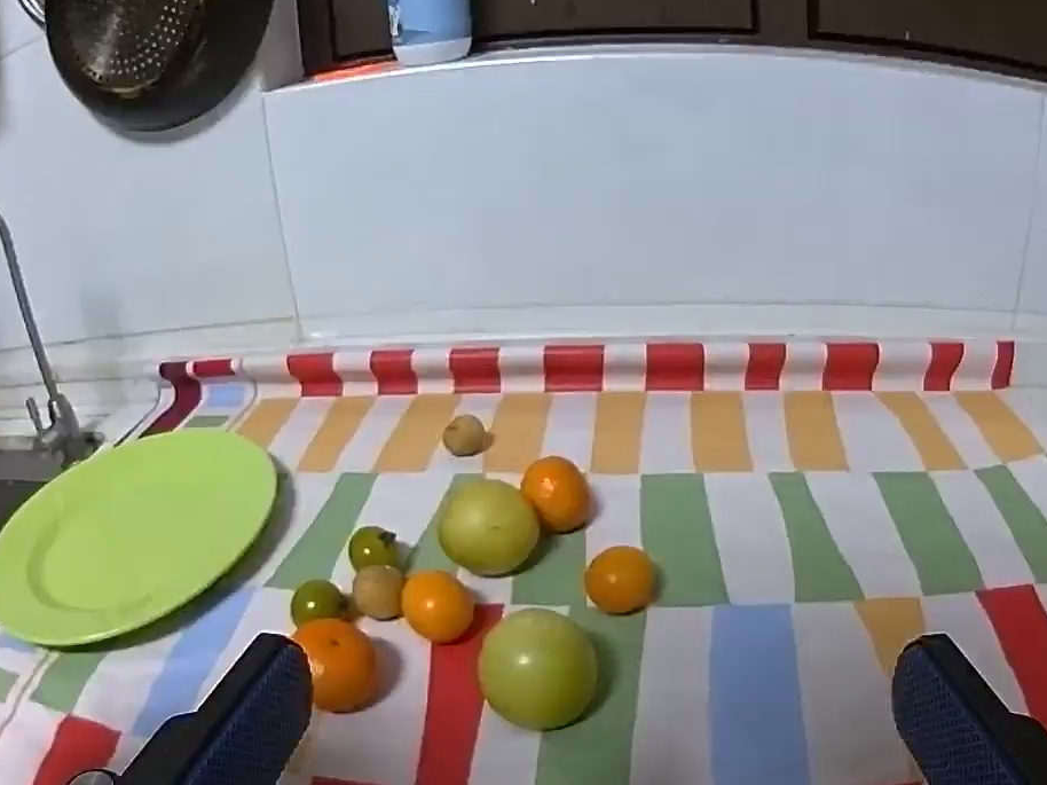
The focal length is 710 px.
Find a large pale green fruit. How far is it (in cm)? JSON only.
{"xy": [538, 666], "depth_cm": 26.0}
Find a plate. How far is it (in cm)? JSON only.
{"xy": [135, 540], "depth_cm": 37.3}
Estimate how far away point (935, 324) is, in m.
0.512
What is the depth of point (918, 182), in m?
0.462
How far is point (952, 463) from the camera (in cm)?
42.7
